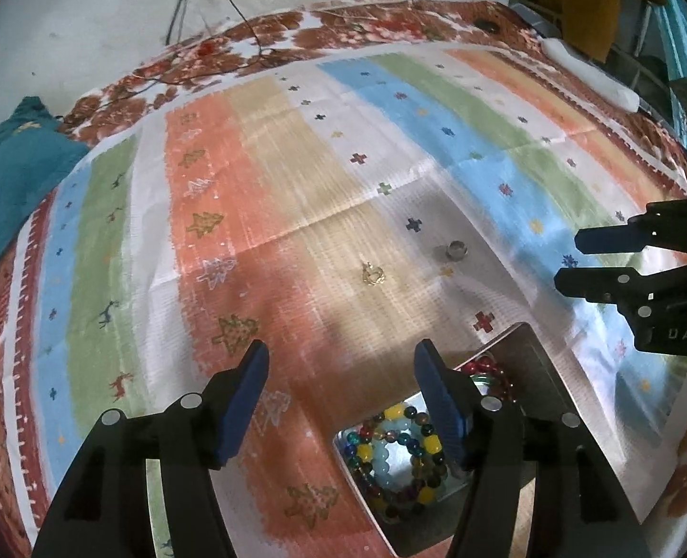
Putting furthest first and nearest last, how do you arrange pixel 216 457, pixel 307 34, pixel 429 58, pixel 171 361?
pixel 307 34 → pixel 429 58 → pixel 171 361 → pixel 216 457

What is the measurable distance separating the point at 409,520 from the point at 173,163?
48.5 cm

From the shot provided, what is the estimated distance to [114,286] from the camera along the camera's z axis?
10.07 inches

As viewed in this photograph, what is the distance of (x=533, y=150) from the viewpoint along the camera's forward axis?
1.121ft

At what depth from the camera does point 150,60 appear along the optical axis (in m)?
0.52

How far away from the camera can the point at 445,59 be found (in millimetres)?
509

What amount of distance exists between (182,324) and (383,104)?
403 millimetres

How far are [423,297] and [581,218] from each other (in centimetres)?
26.1

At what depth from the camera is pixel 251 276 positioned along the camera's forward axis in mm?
257

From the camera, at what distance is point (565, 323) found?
20.9cm

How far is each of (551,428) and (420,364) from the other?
59 millimetres

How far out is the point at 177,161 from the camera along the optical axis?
347 mm

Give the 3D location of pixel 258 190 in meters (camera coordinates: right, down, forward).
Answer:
(-0.096, -0.100, 0.311)

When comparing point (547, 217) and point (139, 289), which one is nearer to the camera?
point (139, 289)

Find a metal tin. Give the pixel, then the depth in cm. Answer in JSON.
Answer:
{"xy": [538, 364], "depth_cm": 15.5}

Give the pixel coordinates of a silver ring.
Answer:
(456, 249)

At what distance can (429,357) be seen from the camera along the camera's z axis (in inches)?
4.07

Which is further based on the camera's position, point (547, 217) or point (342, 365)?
point (547, 217)

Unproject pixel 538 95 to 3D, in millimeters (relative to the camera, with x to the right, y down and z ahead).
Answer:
(440, -409, 452)
